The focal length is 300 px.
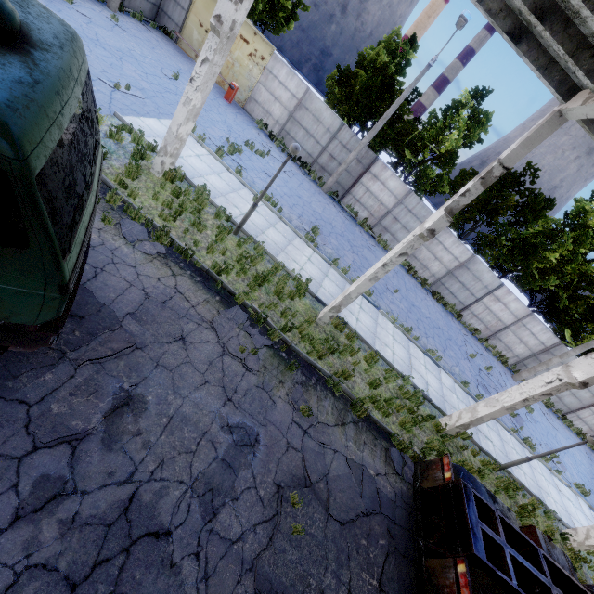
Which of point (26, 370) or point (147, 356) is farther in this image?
point (147, 356)

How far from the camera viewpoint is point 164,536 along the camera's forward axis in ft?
13.5

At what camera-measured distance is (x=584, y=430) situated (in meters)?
23.5

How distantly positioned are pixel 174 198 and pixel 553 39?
9.10m

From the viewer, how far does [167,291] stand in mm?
6734

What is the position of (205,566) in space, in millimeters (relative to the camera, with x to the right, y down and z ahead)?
(-1294, 3816, 4203)

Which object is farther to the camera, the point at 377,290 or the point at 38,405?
the point at 377,290

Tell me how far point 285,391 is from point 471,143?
22.0 meters

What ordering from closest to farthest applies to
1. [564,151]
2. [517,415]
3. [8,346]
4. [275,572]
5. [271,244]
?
[8,346], [275,572], [271,244], [517,415], [564,151]

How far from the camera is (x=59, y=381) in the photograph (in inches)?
175

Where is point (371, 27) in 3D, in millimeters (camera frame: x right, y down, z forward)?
(16870, -60880, 67062)

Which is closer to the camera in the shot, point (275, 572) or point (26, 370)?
point (26, 370)

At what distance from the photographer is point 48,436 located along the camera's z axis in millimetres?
3969

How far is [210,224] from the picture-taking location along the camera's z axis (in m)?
9.41

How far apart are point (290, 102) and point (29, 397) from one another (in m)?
20.8

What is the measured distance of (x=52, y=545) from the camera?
346 cm

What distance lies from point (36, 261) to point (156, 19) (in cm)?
2501

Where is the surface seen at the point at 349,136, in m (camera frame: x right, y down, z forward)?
(3.34, -10.20, 18.92)

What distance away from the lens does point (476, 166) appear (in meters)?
75.6

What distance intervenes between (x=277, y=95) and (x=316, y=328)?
17.1 meters

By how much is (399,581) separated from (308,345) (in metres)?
5.40

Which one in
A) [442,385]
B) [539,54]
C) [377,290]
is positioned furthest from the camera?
[377,290]

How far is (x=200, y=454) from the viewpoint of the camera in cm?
507
